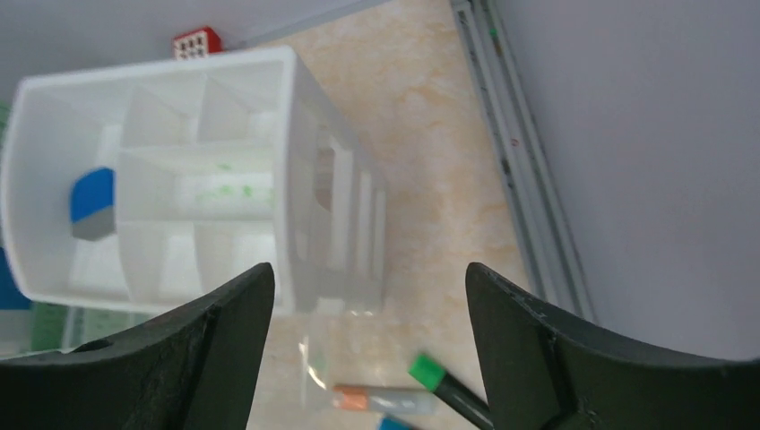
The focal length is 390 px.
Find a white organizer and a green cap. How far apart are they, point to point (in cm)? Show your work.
White organizer: at (252, 185), depth ≈ 29.4 cm
Green cap: at (426, 371), depth ≈ 42.0 cm
Gap in the image plane ≈ 24.1 cm
Depth gap = 42.0 − 29.4 = 12.6 cm
Total distance = √(gap in the image plane² + depth gap²) = √(24.1² + 12.6²) = 27.2 cm
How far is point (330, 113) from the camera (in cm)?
28.5
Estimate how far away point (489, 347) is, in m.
0.120
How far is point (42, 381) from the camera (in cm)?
4.5
